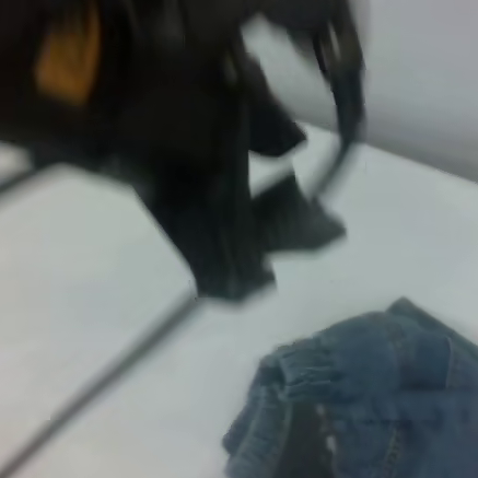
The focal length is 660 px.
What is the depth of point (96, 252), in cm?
73.0
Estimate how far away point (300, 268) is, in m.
0.636
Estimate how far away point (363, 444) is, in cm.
51.1
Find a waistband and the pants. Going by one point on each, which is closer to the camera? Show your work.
Waistband: pixel (277, 405), depth ≈ 54.8 cm
Pants: pixel (456, 427), depth ≈ 48.8 cm
Compare the depths: 48.8 < 54.8
Closer: pants
